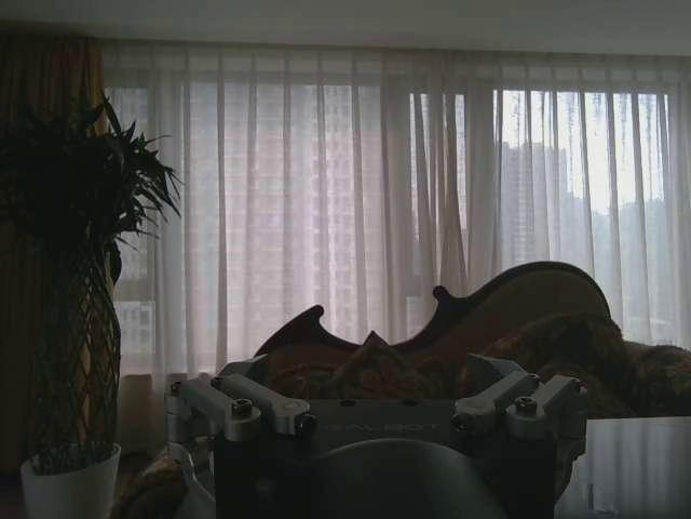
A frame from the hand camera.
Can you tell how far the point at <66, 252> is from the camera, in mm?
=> 1617 millimeters
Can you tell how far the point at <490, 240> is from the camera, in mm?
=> 2557 millimeters
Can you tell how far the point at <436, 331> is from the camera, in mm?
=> 1892 millimeters
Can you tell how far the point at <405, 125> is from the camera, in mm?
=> 2517 millimeters
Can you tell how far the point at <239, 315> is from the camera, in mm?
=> 2408 millimeters
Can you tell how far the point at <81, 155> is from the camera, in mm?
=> 1504 millimeters
